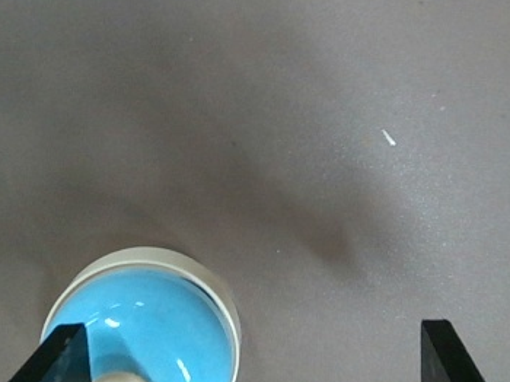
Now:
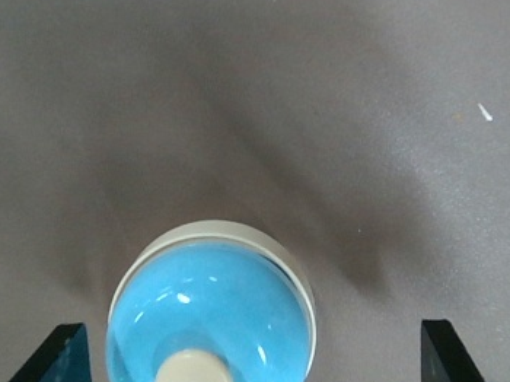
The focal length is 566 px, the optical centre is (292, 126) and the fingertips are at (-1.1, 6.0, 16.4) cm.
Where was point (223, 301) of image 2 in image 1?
[148, 325]
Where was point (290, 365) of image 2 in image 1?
[212, 380]
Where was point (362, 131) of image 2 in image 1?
[284, 156]
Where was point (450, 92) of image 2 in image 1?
[358, 119]
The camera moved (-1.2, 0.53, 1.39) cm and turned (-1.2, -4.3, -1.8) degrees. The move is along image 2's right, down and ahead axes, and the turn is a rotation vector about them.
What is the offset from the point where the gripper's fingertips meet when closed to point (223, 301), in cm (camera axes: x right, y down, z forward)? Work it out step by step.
In image 1: (148, 325)
Lens distortion: small
Corrected for the turn = (148, 325) rotated by (1.2, 4.3, 1.8) degrees = (187, 305)
Parallax in x = 187 - 223 = -36 px
Pixels from centre = 187 - 292 = -105 px
Depth = (focal length * move right - pixels from centre * move ahead) / parallax = (566 * (-1.2) - (-105) * 1.39) / (-36) = (-679.2 - (-145.95)) / (-36) = -533.25 / (-36) = 14.8 cm
Right of the camera = (x - centre x) * depth / focal length = (223 - 292) * 14.8 / 566 = -1.8 cm
Down from the camera = (y - centre y) * depth / focal length = (301 - 126) * 14.8 / 566 = 4.6 cm
From the fingertips = (right, down, depth) - fingertips = (-1.8, 4.6, 14.8) - (-1.1, 6.0, 16.4) = (-0.7, -1.4, -1.6) cm
Is that point where the fingertips would close? maybe
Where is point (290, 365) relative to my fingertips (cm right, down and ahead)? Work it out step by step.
In image 1: (212, 380)
Lens distortion: small
Corrected for the turn = (212, 380) rotated by (1.2, 4.3, 1.8) degrees = (248, 362)
Parallax in x = 248 - 290 = -42 px
Pixels from centre = 248 - 292 = -44 px
Depth = (focal length * move right - pixels from centre * move ahead) / parallax = (566 * (-1.2) - (-44) * 1.39) / (-42) = (-679.2 - (-61.16)) / (-42) = -618.04 / (-42) = 14.7 cm
Right of the camera = (x - centre x) * depth / focal length = (290 - 292) * 14.7 / 566 = -0.1 cm
Down from the camera = (y - centre y) * depth / focal length = (365 - 126) * 14.7 / 566 = 6.2 cm
From the fingertips = (right, down, depth) - fingertips = (-0.1, 6.2, 14.7) - (-1.1, 6.0, 16.4) = (1.0, 0.2, -1.7) cm
Is that point where the fingertips would close? yes
